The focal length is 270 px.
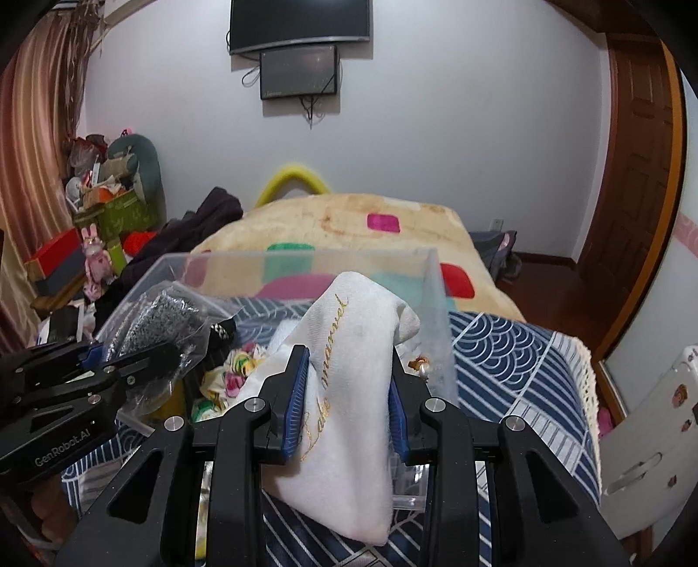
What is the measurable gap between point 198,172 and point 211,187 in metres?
0.135

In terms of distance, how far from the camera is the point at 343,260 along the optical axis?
0.200m

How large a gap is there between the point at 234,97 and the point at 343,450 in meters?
1.618

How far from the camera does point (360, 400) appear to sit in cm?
8.5

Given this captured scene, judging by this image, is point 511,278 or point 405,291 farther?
point 511,278

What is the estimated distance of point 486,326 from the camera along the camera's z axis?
0.215 metres

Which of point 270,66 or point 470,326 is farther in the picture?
point 270,66

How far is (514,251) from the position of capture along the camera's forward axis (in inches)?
63.52

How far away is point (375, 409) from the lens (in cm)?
8.1

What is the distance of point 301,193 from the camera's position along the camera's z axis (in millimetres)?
1449

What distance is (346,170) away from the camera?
54.24 inches

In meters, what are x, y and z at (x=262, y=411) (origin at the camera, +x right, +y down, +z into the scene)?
(-0.023, 0.036, 0.071)

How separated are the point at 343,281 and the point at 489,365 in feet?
0.477

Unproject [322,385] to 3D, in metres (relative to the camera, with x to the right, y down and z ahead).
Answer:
(-0.007, 0.035, 0.096)

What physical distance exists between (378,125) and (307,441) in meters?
1.472

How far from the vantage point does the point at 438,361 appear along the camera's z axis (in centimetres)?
12.1

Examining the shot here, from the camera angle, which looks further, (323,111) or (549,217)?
(549,217)

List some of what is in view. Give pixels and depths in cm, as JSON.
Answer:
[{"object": "navy patterned cover", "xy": [515, 362], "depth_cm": 18.0}]
